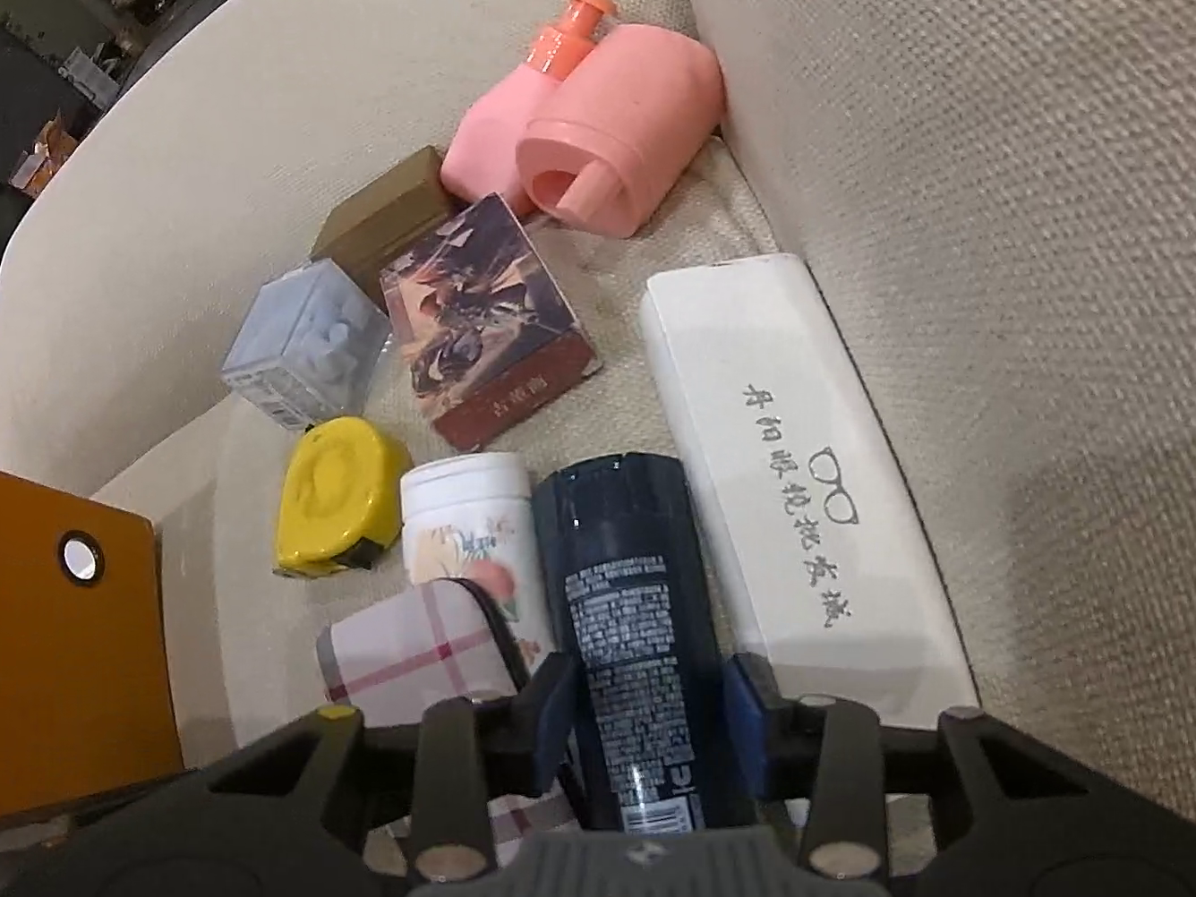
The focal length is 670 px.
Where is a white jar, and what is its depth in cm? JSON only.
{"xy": [474, 524], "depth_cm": 18.0}
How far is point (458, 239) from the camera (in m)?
0.224
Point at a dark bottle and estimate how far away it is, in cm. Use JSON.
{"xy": [628, 613], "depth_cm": 15.9}
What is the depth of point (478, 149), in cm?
23.0
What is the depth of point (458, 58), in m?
0.239
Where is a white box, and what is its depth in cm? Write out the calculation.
Location: (796, 480)
Opposite edges: (703, 531), (896, 465)
Apparent span = sqrt((896 - 703)^2 + (531 - 465)^2) = 204 px
Real span ≈ 5.3 cm
Distance = focal length * real span / apparent span = 670 * 5.3 / 204 = 17.4 cm
